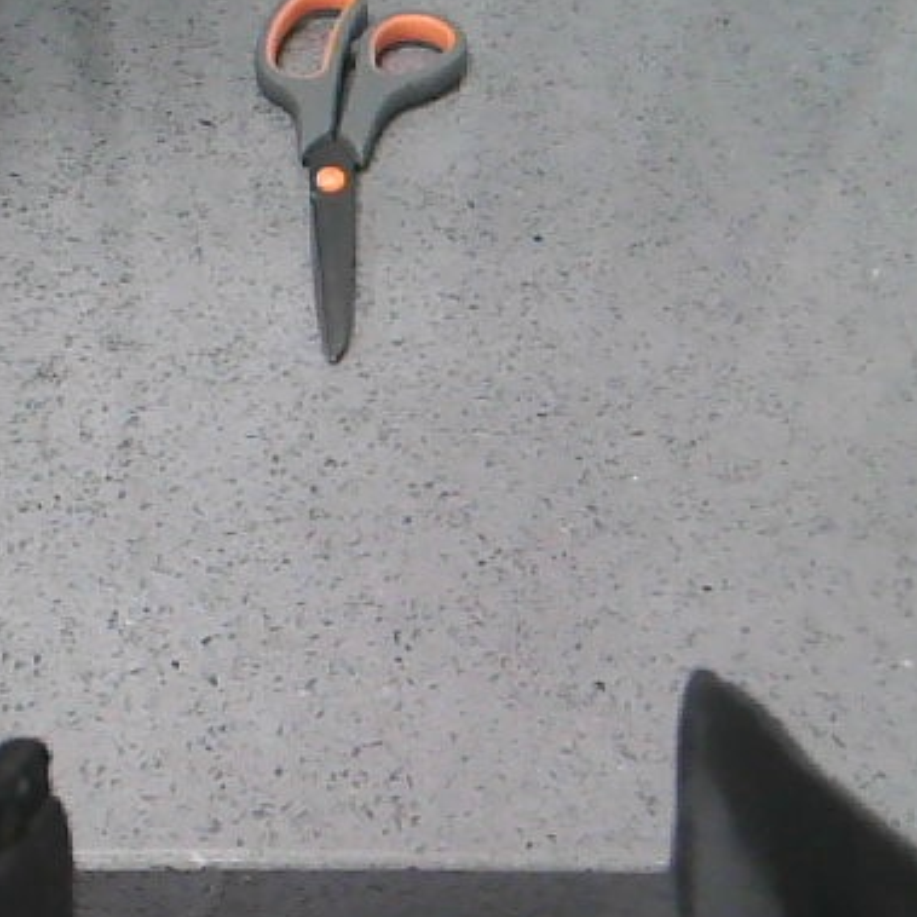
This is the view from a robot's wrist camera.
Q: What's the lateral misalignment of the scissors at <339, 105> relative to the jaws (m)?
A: 0.011 meters left.
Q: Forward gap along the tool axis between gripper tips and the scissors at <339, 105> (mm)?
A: 355 millimeters.
